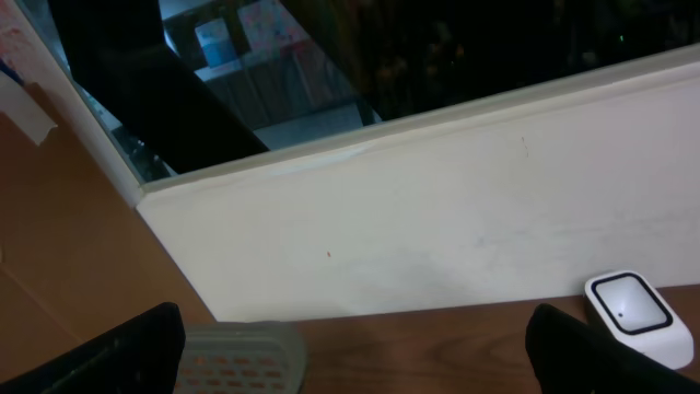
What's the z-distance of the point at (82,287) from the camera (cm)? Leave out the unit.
57.1
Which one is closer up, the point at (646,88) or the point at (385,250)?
point at (646,88)
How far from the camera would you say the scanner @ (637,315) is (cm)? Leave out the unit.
49.2
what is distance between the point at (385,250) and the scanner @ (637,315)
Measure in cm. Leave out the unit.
37.9
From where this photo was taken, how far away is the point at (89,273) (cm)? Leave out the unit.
58.6
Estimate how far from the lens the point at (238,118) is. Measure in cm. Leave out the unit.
61.3
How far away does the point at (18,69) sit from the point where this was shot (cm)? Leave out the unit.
55.0
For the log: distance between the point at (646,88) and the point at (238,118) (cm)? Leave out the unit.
59.7
